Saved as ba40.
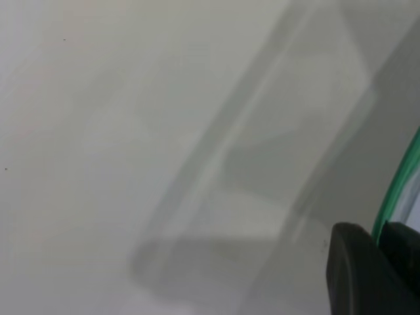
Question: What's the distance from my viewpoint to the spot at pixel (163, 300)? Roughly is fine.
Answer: 9 inches

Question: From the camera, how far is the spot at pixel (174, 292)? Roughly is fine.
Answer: 9 inches

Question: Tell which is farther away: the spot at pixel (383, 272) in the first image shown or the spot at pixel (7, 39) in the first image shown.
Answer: the spot at pixel (7, 39) in the first image shown

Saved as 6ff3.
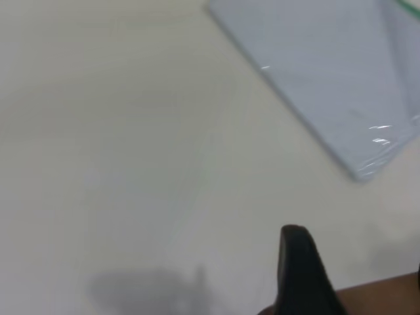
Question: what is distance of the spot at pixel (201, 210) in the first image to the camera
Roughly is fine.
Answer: 9 inches

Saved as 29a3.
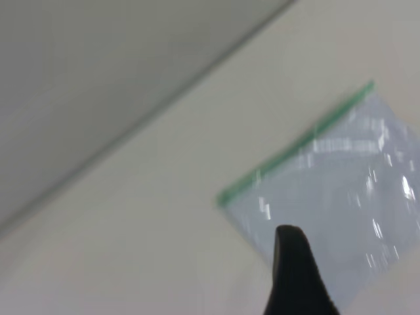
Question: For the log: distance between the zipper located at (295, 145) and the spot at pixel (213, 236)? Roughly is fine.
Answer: 7 inches

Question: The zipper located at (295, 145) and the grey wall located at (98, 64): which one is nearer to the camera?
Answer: the grey wall

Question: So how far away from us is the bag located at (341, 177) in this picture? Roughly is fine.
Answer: 25 inches

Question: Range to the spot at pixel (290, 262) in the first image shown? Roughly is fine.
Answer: 9 inches

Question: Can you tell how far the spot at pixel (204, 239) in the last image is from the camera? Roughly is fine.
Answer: 24 inches

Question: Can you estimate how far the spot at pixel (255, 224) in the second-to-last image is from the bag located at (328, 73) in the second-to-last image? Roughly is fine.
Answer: 9 inches

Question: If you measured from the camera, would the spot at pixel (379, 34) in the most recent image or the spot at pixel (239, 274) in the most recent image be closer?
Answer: the spot at pixel (239, 274) in the most recent image

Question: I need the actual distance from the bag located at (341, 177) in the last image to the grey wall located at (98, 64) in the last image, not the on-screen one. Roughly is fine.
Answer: 15 inches

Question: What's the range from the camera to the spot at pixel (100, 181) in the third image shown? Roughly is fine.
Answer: 26 inches

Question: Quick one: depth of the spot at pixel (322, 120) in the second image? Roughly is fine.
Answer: 20 inches

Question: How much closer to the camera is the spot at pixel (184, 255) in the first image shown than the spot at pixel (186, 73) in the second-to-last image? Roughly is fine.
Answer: 12 inches

